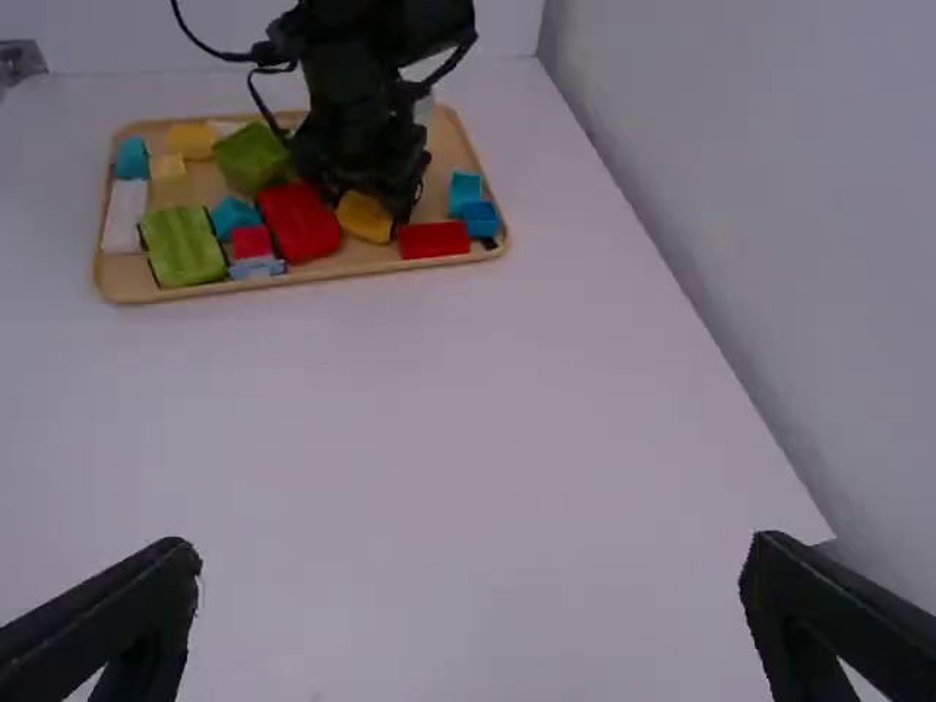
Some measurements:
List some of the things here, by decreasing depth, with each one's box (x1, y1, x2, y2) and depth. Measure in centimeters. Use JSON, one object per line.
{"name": "white block", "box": [208, 120, 247, 139], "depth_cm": 62.5}
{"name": "yellow block", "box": [165, 123, 218, 161], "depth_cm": 59.1}
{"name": "blue block", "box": [449, 170, 483, 216], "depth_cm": 58.5}
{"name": "yellow block", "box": [151, 154, 187, 181], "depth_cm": 57.4}
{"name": "blue block", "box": [114, 136, 151, 180], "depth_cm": 56.4}
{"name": "green block", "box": [212, 123, 288, 196], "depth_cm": 55.5}
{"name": "blue block", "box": [461, 200, 500, 238], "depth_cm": 55.4}
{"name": "white block", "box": [101, 180, 149, 253], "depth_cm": 54.9}
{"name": "blue block", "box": [211, 196, 265, 243], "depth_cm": 52.2}
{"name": "red block", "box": [231, 225, 273, 260], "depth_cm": 50.5}
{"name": "blue block", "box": [230, 257, 285, 281], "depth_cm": 50.1}
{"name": "wooden tray", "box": [94, 105, 507, 304], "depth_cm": 49.7}
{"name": "green block", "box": [139, 206, 227, 288], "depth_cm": 49.4}

